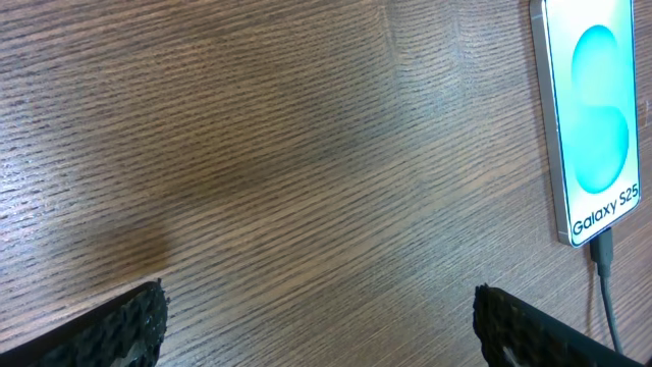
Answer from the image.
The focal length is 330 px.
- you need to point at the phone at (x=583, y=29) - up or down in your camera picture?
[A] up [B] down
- A
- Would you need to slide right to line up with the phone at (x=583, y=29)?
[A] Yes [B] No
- A
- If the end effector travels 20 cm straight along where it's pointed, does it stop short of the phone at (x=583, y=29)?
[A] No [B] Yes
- A
